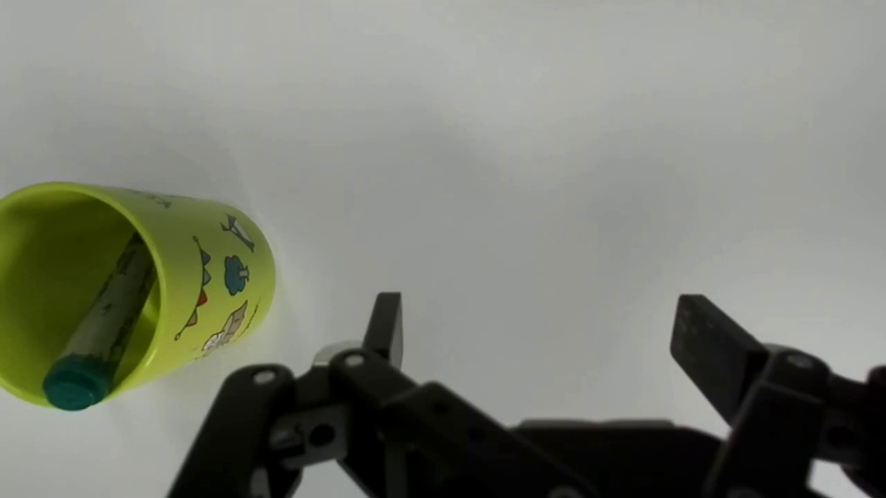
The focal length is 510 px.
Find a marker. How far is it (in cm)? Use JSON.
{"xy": [110, 318], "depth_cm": 20.1}
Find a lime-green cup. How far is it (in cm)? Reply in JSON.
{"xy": [214, 276], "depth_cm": 22.0}
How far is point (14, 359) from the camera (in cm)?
20.3
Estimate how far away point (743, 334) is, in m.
0.129
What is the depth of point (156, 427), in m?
0.295
